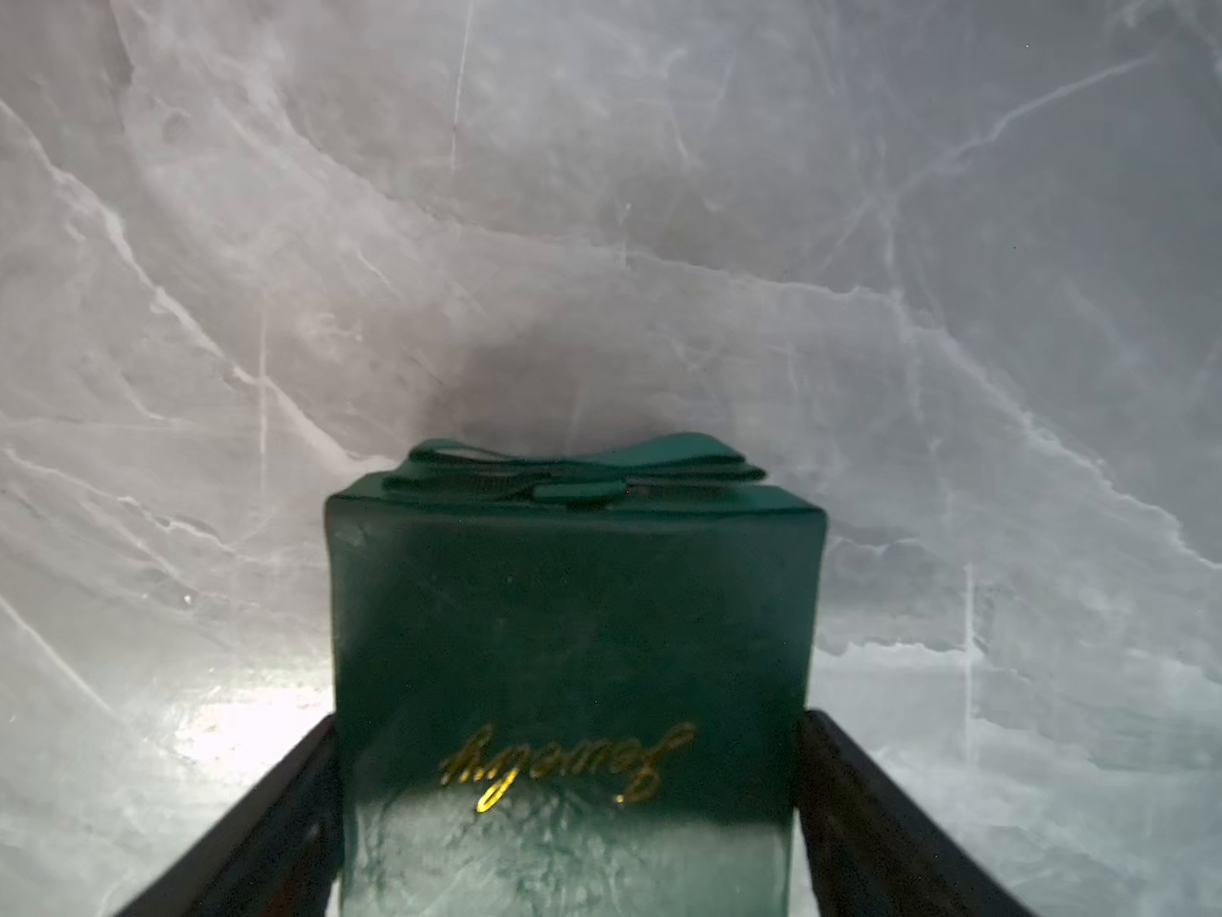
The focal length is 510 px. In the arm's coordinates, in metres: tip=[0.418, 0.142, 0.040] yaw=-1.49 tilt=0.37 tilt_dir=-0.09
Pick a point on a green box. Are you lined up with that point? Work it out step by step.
Green box: pixel (570, 604)
Going straight down, the gripper lands at: (577, 740)
Gap right in the picture ≈ -0.002 m
Gap up in the picture ≈ 0.028 m
Picture right, in the arm's axes = (cos(yaw), sin(yaw)) = (cos(-1.49), sin(-1.49)) = (0.081, -0.997)
Picture up, in the arm's axes = (-sin(yaw), cos(yaw)) = (0.997, 0.081)
Move = gap right × picture right + gap up × picture up = -0.002 × (0.081, -0.997) + 0.028 × (0.997, 0.081) = (0.028, 0.004) m
Target = tip + move = (0.418, 0.142) + (0.028, 0.004) = (0.446, 0.146) m
Distance to move = √(0.028² + 0.004²) = 0.028 m
Lined up (within 0.02 m)? 0.028 ≥ 0.02, so no
